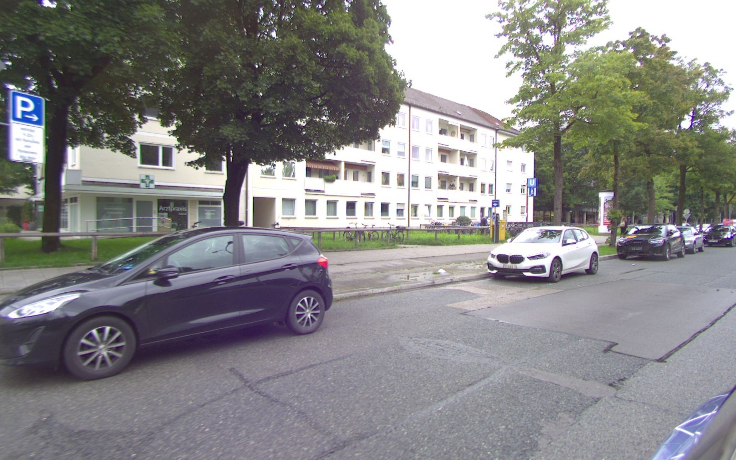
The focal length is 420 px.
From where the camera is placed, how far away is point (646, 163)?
25156 millimetres

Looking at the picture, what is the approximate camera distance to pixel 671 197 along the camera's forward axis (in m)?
74.6

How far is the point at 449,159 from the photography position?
49097 millimetres

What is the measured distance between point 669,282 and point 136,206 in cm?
2606

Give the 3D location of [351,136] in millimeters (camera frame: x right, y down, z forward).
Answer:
(-697, -3884, 17846)

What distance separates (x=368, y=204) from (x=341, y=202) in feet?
14.4

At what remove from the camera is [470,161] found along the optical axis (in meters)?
52.0

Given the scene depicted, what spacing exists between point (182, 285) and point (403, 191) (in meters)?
37.9

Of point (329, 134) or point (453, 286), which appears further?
point (329, 134)

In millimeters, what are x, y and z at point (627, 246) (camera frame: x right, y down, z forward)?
(11127, 689, 18281)

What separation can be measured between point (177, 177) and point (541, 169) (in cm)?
5348

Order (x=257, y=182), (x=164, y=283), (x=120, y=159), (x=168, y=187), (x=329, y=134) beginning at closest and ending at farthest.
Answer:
(x=164, y=283) → (x=329, y=134) → (x=120, y=159) → (x=168, y=187) → (x=257, y=182)

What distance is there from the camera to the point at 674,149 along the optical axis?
27.3 m

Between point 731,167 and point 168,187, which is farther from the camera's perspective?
point 731,167

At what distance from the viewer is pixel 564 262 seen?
11421mm

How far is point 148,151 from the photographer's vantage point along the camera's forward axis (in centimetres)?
2883

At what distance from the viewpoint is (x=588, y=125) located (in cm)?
1753

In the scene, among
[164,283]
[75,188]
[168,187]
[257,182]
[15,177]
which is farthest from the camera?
[15,177]

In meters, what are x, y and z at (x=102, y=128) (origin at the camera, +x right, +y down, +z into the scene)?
(-11.89, -4.39, 18.20)

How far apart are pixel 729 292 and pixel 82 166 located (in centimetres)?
2787

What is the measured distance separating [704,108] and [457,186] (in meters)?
22.9

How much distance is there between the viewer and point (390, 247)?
18.3 meters
